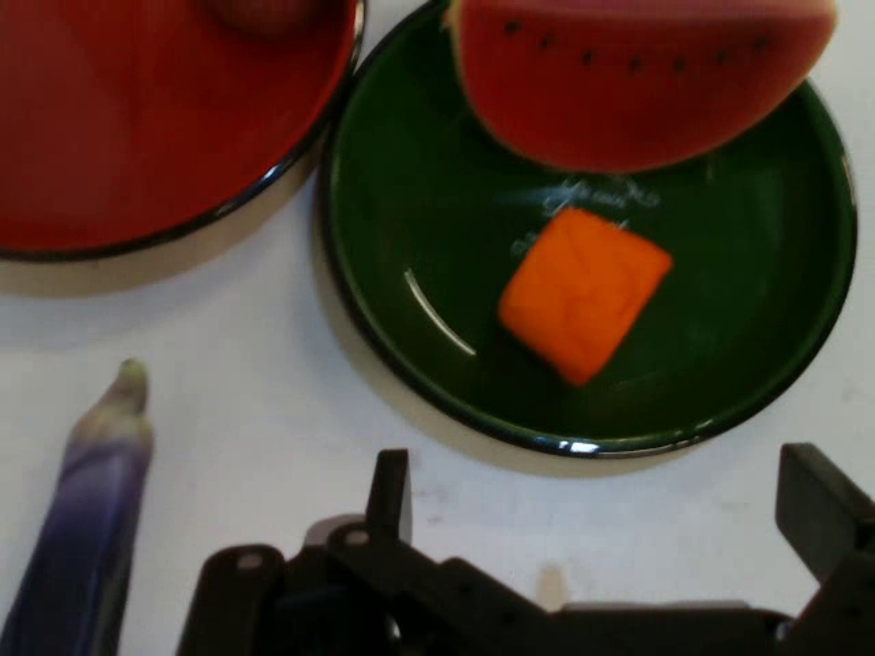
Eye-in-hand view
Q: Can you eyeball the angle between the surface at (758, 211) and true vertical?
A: 75°.
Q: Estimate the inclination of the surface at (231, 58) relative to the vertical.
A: 88°.
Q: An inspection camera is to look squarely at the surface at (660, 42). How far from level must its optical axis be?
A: 23°.
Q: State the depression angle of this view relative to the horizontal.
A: 72°.
